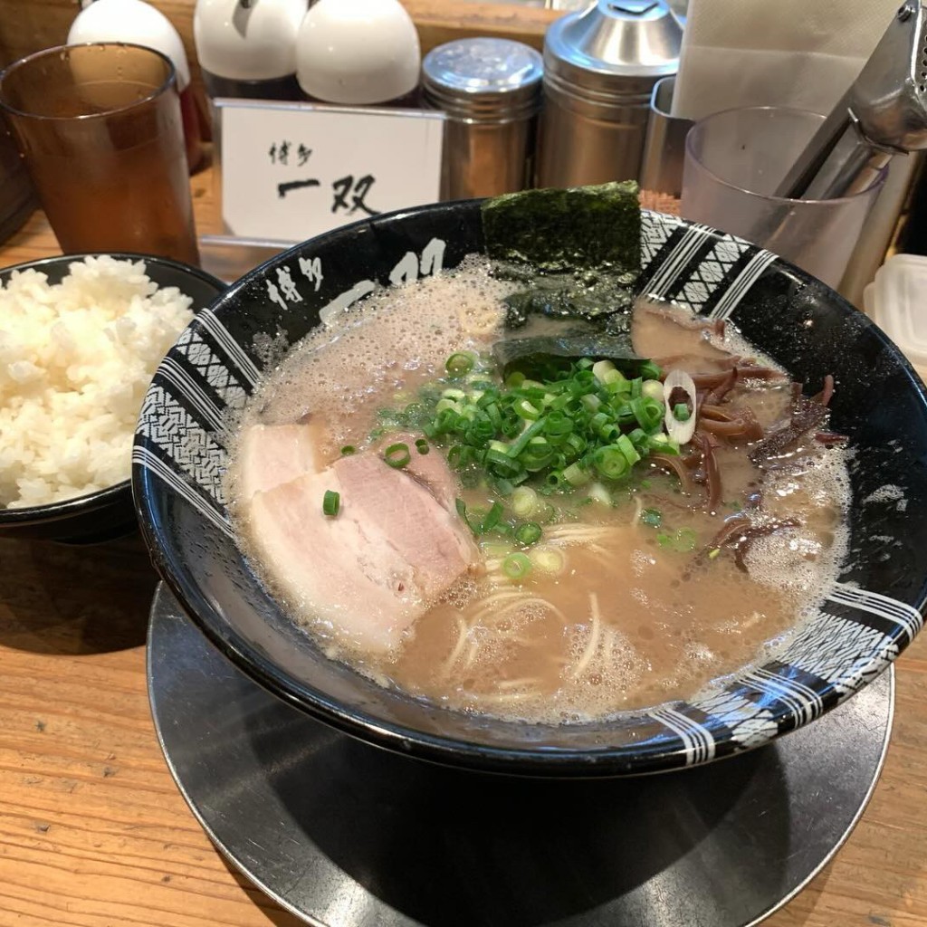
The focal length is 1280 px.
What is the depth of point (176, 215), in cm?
52.4
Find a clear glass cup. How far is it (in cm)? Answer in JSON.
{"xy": [751, 181], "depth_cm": 50.0}
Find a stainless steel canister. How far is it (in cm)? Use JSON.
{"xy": [485, 114], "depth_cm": 52.7}
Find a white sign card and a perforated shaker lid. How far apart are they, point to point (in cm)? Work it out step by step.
White sign card: at (322, 166), depth ≈ 52.0 cm
Perforated shaker lid: at (483, 78), depth ≈ 52.2 cm
Gap in the image plane ≈ 7.5 cm
Depth gap = 52.2 - 52.0 = 0.2 cm
Total distance = √(gap in the image plane² + depth gap²) = √(7.5² + 0.2²) = 7.5 cm
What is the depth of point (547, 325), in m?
0.454
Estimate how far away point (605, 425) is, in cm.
40.2
